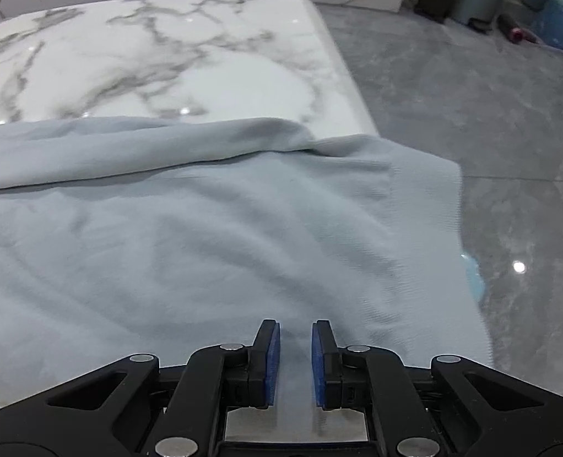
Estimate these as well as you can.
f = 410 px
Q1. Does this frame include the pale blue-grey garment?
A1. Yes

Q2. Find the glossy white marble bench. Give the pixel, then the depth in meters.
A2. column 146, row 48, 0.304 metres

